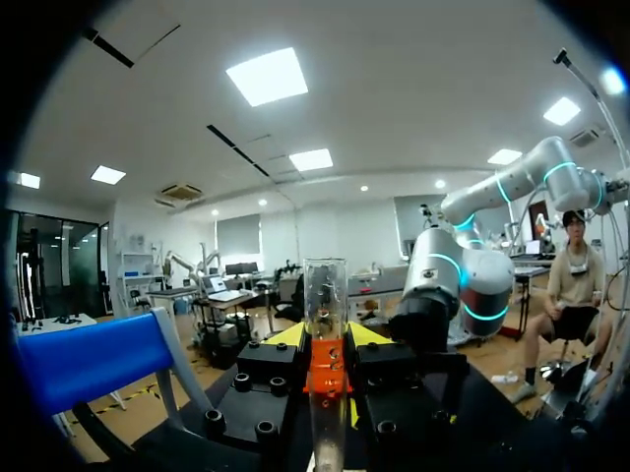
How far into the scene is the point at (361, 251), counting from the camera?
524 centimeters.
What distance is there between the point at (361, 251) and the point at (199, 213)?
435 centimeters.
The point at (253, 284) and the point at (468, 339): which one is nearer to the camera?
The point at (468, 339).
Please tell me the depth of the point at (462, 181) as seen from the camera.
399 centimeters.
